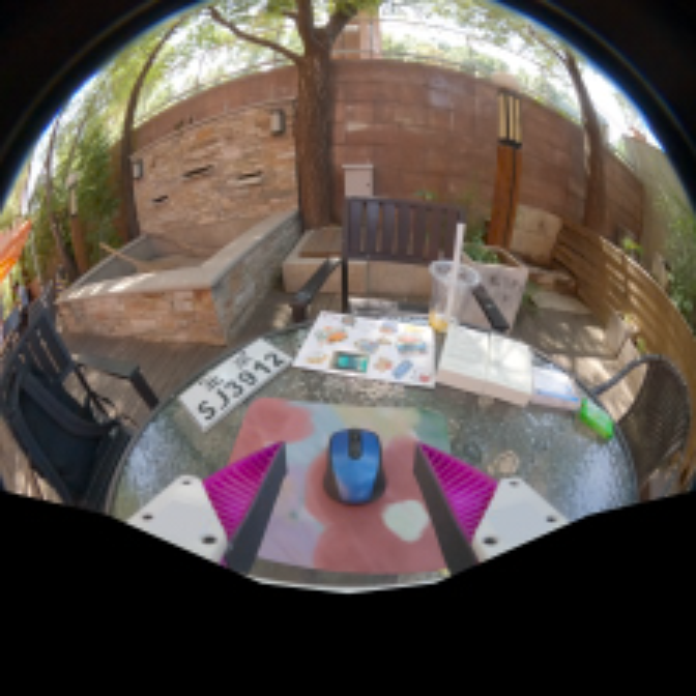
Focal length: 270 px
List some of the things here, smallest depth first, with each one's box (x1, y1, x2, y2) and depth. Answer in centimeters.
colorful mouse pad: [230, 398, 451, 575], 21.5 cm
blue computer mouse: [323, 429, 385, 503], 23.9 cm
white license plate: [180, 339, 292, 432], 37.2 cm
clear plastic cup: [429, 261, 478, 332], 42.1 cm
sticker sheet: [292, 311, 435, 388], 43.1 cm
dark wooden chair: [289, 196, 510, 332], 100.9 cm
wooden lamp post: [488, 90, 522, 249], 142.9 cm
white box: [342, 165, 373, 196], 250.1 cm

